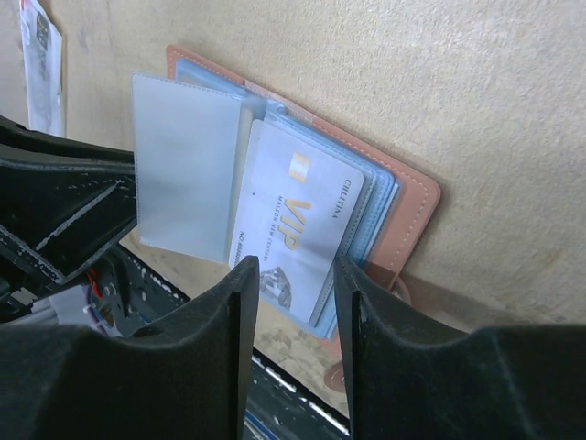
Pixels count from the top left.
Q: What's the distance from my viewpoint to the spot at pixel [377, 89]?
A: Measured from the camera, the spot at pixel [377, 89] is 128 mm away.
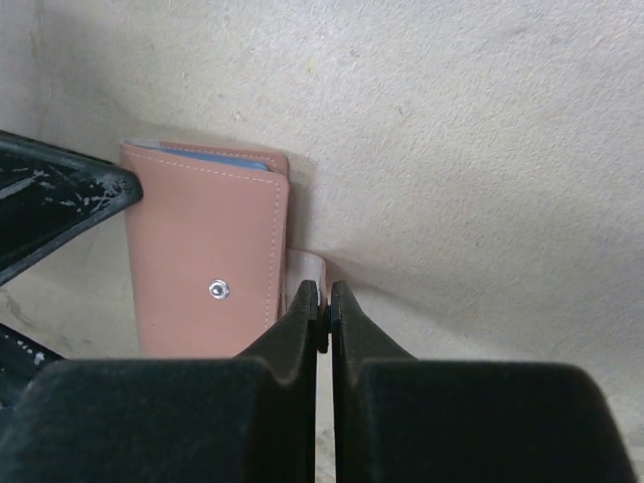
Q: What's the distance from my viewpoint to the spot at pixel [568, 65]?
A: Measured from the camera, the spot at pixel [568, 65] is 117 mm away.
